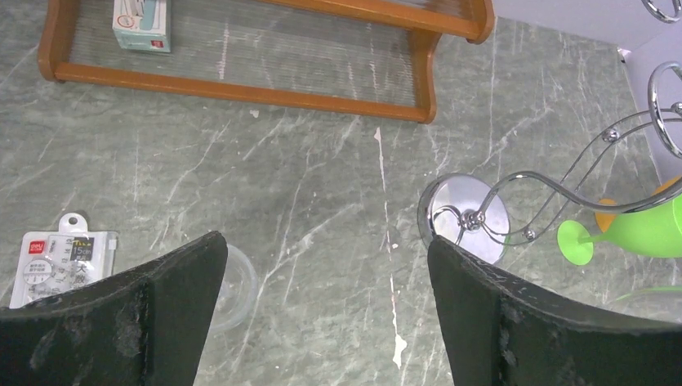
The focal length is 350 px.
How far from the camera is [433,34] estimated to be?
0.53m

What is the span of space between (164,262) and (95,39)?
18.22 inches

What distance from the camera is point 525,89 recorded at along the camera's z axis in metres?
0.65

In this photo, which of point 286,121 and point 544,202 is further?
point 544,202

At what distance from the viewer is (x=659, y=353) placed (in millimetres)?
44

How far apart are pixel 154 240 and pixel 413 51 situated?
0.47 metres

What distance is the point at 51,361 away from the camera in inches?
2.31

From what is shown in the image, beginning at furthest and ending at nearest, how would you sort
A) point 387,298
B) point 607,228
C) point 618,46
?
point 618,46 > point 607,228 > point 387,298

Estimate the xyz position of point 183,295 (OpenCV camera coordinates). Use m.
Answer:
(-0.048, 0.031, 0.106)

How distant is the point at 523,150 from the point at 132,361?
2.104ft

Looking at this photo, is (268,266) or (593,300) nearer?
(268,266)

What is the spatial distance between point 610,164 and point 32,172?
0.89 metres

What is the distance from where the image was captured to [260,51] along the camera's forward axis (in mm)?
502

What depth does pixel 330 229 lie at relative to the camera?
0.46 m

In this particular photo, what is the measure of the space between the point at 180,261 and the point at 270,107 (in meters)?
0.41

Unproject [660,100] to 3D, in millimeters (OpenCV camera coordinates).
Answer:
(685, -197, 750)

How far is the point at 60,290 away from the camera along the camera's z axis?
1.148ft

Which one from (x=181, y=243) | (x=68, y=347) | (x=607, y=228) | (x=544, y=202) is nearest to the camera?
(x=68, y=347)

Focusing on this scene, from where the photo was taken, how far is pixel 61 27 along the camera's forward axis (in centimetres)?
39.9

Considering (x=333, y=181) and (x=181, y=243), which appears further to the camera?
(x=333, y=181)

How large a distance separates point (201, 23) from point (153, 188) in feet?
0.80

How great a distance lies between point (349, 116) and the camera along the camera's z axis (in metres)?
0.52

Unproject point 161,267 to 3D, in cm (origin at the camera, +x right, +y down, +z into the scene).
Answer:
(-5.0, 2.1, 9.8)
